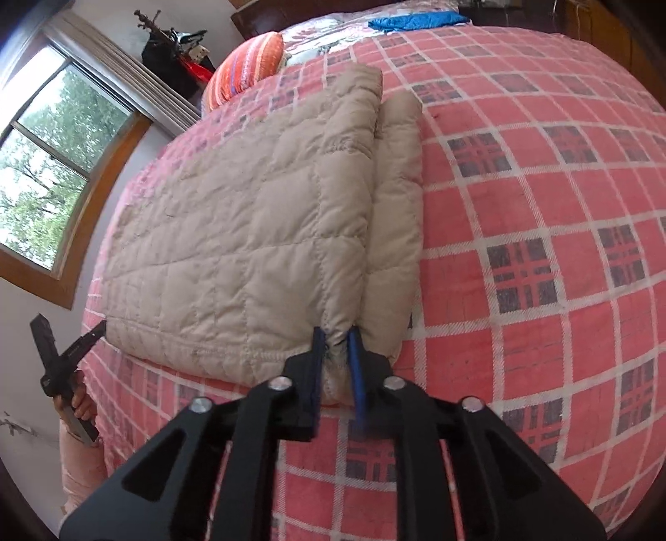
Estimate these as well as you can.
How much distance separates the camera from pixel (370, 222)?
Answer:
Approx. 13.5 centimetres
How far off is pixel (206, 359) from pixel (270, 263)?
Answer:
Approx. 8.4 centimetres
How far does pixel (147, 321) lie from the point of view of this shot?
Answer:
Approx. 19.2 centimetres
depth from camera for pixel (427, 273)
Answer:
Approx. 14.6 centimetres
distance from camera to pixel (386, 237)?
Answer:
Approx. 13.4 centimetres
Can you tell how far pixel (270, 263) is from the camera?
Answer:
Approx. 13.8 centimetres
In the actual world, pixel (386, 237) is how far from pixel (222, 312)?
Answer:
Approx. 10.7 centimetres
